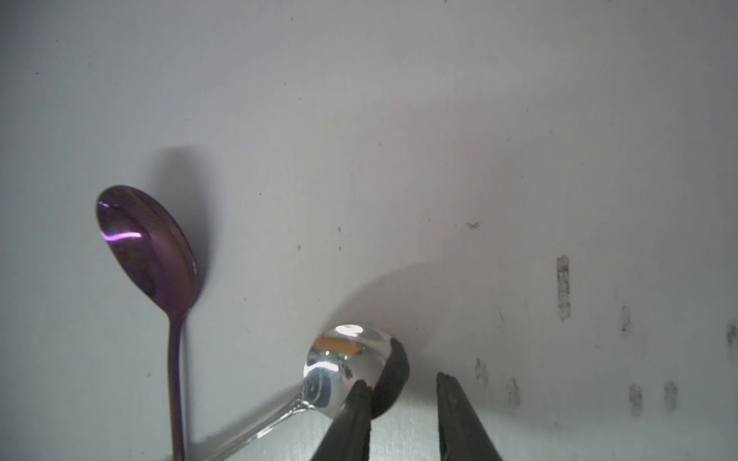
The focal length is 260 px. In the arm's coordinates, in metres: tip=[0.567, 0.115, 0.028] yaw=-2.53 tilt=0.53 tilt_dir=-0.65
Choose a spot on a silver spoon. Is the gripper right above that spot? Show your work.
Silver spoon: at (354, 352)
Going straight down, the gripper lands at: (394, 388)
Offset right in the picture ≈ -0.014 m
Offset up in the picture ≈ 0.013 m
Picture right, in the arm's axes = (cos(yaw), sin(yaw)) = (cos(-2.53), sin(-2.53)) = (-0.819, -0.574)
Picture up, in the arm's axes = (-sin(yaw), cos(yaw)) = (0.574, -0.819)
Move = offset right × picture right + offset up × picture up = -0.014 × (-0.819, -0.574) + 0.013 × (0.574, -0.819) = (0.019, -0.003) m
New position = tip + move = (0.567, 0.115) + (0.019, -0.003) = (0.586, 0.112) m
Distance to move = √(0.019² + (-0.003)²) = 0.019 m
Lined up (within 0.02 m)? 0.019 < 0.02, so yes
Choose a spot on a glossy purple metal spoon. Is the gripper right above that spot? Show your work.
Glossy purple metal spoon: at (142, 234)
Going straight down, the gripper lands at: (394, 388)
Offset right in the picture ≈ -0.102 m
Offset up in the picture ≈ 0.053 m
Picture right, in the arm's axes = (cos(yaw), sin(yaw)) = (cos(-2.53), sin(-2.53)) = (-0.819, -0.574)
Picture up, in the arm's axes = (-sin(yaw), cos(yaw)) = (0.574, -0.819)
Move = offset right × picture right + offset up × picture up = -0.102 × (-0.819, -0.574) + 0.053 × (0.574, -0.819) = (0.114, 0.015) m
New position = tip + move = (0.567, 0.115) + (0.114, 0.015) = (0.681, 0.130) m
Distance to move = √(0.114² + 0.015²) = 0.115 m
Lined up (within 0.02 m)? 0.115 ≥ 0.02, so no
